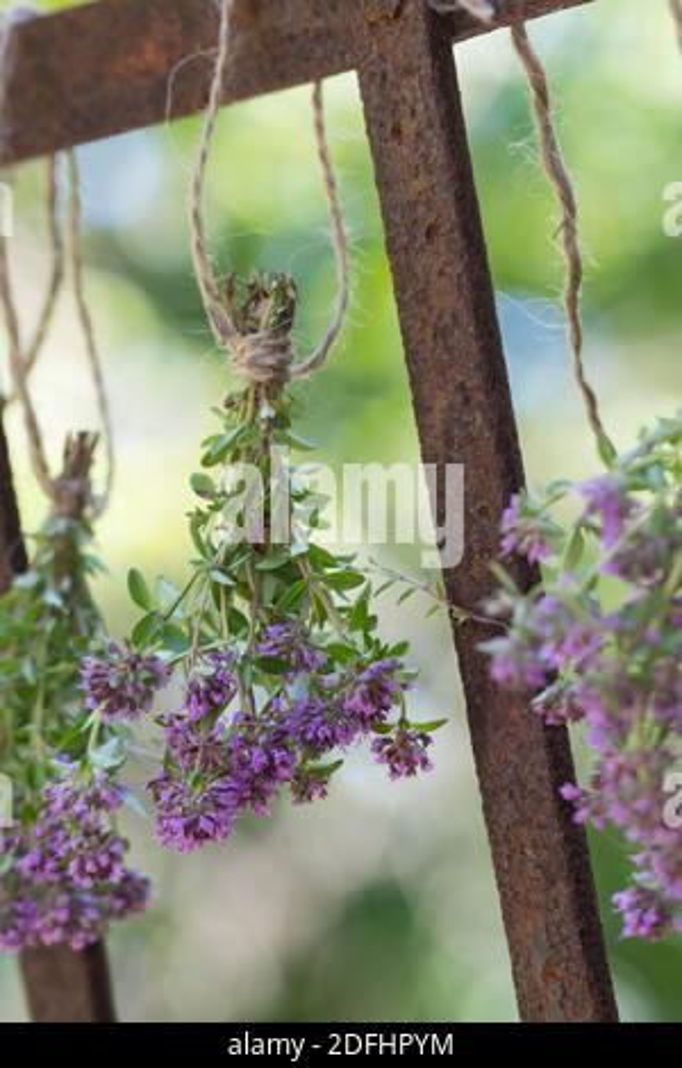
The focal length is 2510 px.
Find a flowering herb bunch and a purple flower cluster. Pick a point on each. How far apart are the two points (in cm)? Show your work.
Flowering herb bunch: pixel (264, 632), depth ≈ 72.8 cm
Purple flower cluster: pixel (271, 741), depth ≈ 70.5 cm
Offset across the image ≈ 3.0 cm
Depth offset = 72.8 - 70.5 = 2.3 cm
Straight-line distance = √(offset across the image² + depth offset²) = √(3.0² + 2.3²) = 3.8 cm
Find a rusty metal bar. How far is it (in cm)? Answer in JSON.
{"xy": [69, 985], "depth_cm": 85.7}
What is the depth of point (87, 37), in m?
0.81
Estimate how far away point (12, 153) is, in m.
0.84
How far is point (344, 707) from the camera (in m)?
0.70
